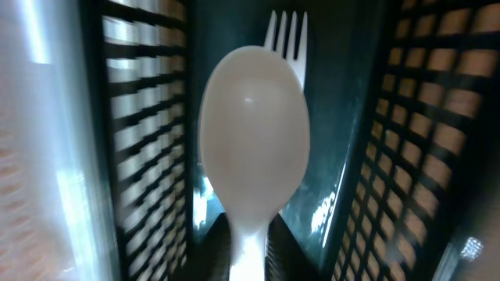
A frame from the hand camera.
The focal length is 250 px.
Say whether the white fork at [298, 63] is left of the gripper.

no

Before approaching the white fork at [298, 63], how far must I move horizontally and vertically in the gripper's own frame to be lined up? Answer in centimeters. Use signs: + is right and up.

[2.6, 5.2]

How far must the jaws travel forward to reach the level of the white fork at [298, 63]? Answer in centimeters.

6.7

